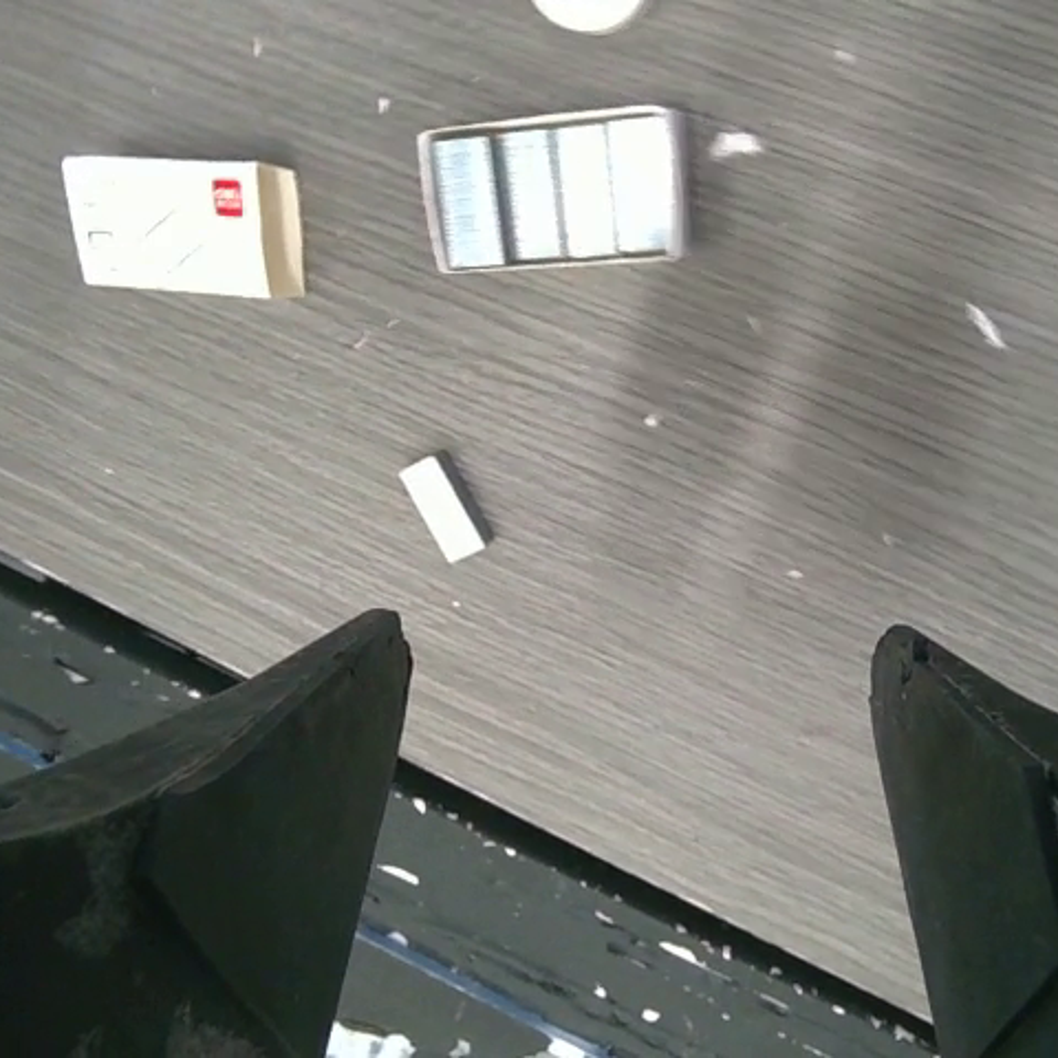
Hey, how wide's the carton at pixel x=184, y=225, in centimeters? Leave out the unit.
3

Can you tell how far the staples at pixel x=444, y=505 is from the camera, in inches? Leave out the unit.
10

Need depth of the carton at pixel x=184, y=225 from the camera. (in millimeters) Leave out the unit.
226

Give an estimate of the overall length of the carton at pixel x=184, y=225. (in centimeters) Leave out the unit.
6

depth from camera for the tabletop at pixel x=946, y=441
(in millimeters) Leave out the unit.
207

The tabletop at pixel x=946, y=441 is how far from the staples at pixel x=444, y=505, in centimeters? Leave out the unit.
12

